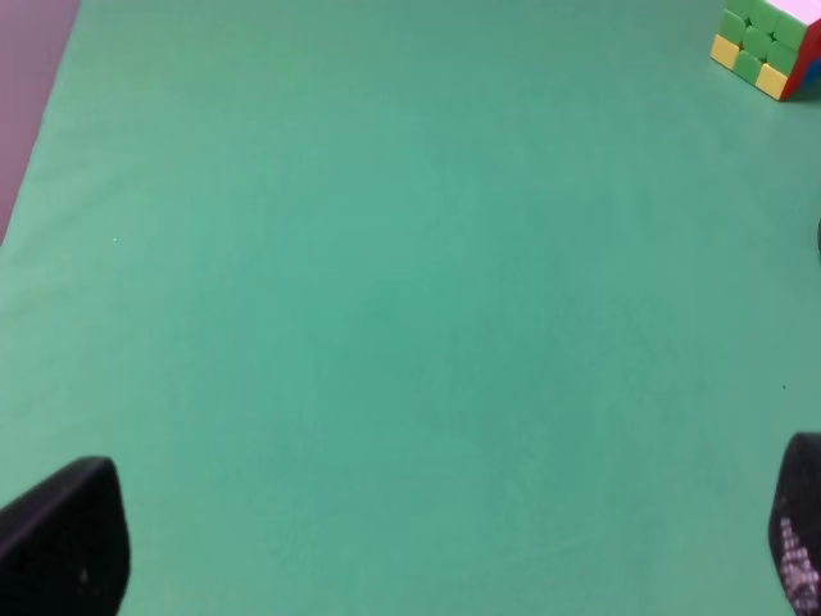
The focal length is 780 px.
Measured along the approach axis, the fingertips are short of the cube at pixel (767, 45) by 14.7 in.
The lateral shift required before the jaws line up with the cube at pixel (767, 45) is 7.9 in right.
